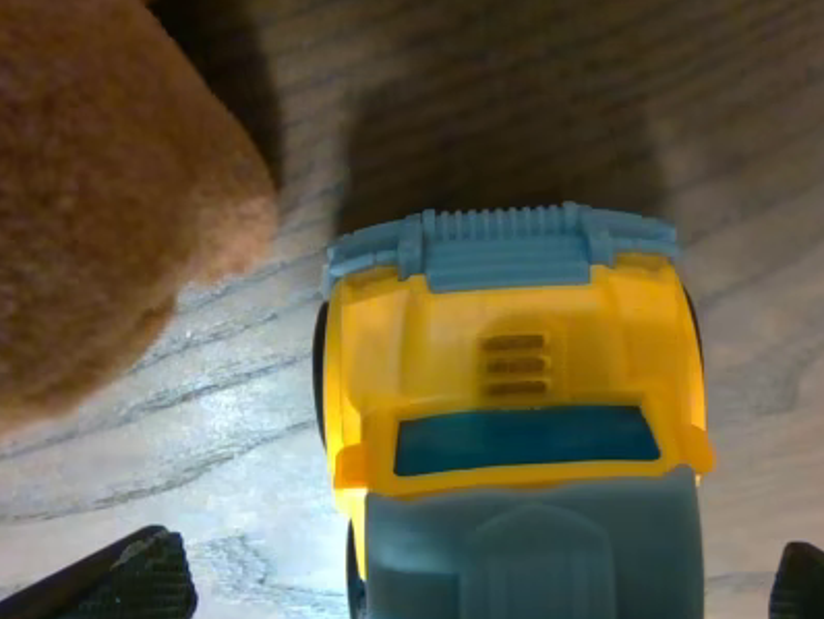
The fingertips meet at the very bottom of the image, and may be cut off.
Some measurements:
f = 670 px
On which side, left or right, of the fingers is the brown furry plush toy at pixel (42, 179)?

left

